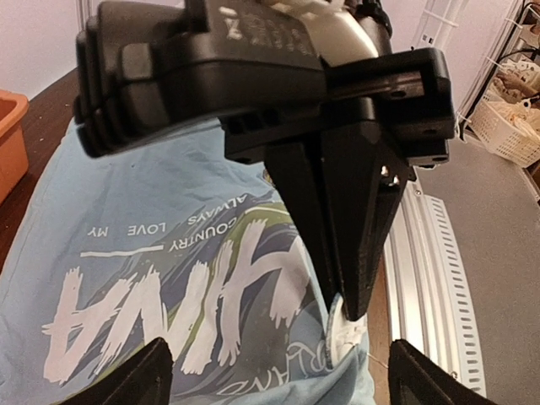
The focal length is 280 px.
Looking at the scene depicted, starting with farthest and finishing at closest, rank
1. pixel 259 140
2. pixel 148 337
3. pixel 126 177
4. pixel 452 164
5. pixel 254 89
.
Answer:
pixel 452 164
pixel 126 177
pixel 148 337
pixel 259 140
pixel 254 89

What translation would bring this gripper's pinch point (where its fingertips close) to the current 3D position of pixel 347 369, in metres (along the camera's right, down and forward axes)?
(0.028, 0.012, 0.009)

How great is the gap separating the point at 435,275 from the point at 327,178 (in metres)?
0.291

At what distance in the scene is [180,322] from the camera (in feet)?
0.731

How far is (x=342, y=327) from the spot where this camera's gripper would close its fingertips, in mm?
30

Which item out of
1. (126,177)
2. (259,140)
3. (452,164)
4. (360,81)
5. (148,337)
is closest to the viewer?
(360,81)

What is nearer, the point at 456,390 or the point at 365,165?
the point at 456,390

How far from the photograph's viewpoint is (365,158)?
0.091 metres

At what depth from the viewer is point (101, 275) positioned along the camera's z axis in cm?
23.8

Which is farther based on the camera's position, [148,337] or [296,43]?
[148,337]

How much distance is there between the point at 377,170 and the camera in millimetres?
93

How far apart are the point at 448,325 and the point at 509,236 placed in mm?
265

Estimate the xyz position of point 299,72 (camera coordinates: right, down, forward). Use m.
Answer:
(0.004, -0.027, 0.052)

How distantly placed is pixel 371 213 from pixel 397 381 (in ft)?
0.205

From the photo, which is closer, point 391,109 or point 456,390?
point 456,390

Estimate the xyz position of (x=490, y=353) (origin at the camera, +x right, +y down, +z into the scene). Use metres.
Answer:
(0.255, 0.170, 0.243)

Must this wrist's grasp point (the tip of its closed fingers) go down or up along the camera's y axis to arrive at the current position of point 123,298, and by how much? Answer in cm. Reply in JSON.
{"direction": "down", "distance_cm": 2.8}

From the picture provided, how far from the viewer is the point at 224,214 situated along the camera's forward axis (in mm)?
309

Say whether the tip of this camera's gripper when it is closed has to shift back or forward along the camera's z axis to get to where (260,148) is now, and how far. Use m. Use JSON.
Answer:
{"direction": "forward", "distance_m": 0.021}

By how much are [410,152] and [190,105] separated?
0.380ft

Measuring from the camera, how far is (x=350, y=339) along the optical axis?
0.357 feet

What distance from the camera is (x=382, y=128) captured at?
9.4 centimetres

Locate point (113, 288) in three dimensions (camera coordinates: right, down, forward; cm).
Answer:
(-15.6, 7.4, 23.2)

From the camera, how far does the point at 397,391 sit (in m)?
0.080

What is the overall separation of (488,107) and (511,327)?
558mm

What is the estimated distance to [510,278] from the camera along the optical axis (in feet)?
1.061

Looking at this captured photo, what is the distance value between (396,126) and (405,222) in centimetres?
29.5
